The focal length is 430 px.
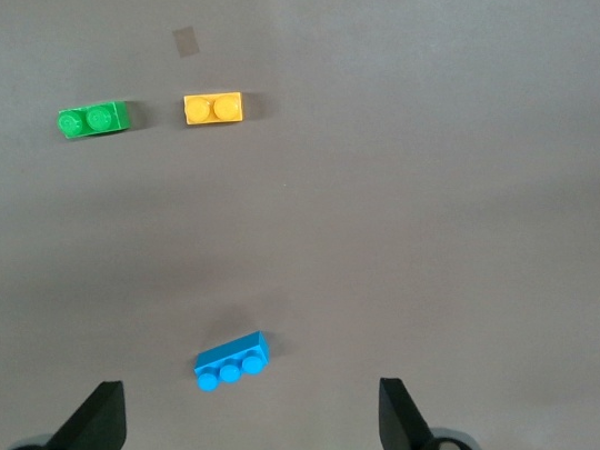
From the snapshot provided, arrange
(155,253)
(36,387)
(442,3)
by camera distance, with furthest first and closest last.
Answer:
1. (36,387)
2. (155,253)
3. (442,3)

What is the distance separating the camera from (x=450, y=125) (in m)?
0.538

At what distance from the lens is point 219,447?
64.6 cm

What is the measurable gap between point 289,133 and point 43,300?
0.393 metres

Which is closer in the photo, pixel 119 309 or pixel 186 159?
pixel 186 159

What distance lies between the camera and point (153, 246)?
1.805ft

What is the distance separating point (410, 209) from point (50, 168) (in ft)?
1.492

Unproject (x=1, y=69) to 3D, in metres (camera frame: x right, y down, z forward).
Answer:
(-0.344, -0.180, 0.478)

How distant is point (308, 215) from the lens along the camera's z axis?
0.556 m

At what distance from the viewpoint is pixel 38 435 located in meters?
0.613

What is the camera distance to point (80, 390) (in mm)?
599

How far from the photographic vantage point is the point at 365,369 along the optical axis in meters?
0.627

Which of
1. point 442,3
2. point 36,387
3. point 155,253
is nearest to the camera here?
point 442,3

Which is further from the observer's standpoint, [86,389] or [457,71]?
[86,389]

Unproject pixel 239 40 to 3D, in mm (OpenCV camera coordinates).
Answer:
(-70, -213, 493)

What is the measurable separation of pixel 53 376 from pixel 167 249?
255 mm

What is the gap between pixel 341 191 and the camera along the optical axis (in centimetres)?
55.1

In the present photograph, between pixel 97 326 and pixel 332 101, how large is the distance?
0.430 meters

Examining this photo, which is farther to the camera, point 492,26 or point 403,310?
point 403,310

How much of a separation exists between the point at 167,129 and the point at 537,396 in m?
0.658

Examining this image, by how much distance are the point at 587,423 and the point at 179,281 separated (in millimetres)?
662

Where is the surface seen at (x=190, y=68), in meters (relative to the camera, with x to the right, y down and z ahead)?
(-0.128, -0.183, 0.497)

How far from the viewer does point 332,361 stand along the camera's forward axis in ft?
2.032
